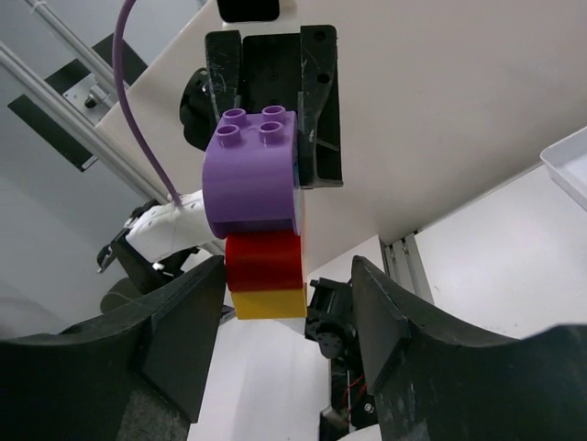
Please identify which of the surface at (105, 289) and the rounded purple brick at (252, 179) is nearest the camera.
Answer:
the rounded purple brick at (252, 179)
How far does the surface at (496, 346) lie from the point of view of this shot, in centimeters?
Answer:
4.2 centimeters
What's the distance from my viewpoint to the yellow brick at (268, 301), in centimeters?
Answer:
15.3 centimeters
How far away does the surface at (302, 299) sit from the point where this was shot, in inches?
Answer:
6.0 inches
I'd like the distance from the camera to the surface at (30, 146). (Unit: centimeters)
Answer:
251.3 centimeters
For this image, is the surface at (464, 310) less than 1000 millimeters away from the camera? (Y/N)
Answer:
Y
